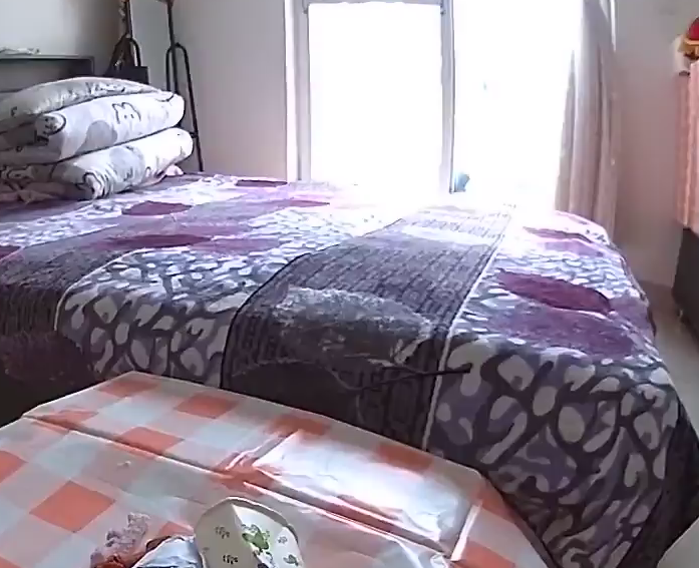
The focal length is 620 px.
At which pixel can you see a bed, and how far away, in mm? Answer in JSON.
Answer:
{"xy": [261, 294], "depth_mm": 798}

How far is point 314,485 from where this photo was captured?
0.521 meters

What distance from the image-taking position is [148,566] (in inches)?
13.60

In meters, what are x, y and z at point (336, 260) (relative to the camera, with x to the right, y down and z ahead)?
(-0.019, -0.035, 0.953)

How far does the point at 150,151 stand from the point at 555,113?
5.479ft

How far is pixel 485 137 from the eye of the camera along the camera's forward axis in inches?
105.65

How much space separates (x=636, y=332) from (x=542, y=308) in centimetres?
14.0

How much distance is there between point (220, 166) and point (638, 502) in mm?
2730

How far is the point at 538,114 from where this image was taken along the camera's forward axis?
254.9 centimetres

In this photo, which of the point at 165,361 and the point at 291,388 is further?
the point at 165,361

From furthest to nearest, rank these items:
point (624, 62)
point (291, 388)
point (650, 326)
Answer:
point (624, 62) → point (650, 326) → point (291, 388)

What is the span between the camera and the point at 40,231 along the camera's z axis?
127.5 centimetres

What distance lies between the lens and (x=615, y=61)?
7.544 feet

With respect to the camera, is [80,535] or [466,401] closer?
[80,535]

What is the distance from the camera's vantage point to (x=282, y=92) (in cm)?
284.2

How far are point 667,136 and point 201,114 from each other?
214.8cm

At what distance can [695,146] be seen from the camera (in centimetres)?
200.4

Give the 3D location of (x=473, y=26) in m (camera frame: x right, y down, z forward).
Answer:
(0.596, -1.152, 2.557)

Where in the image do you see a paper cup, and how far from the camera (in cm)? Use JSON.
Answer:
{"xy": [256, 559], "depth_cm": 36.4}
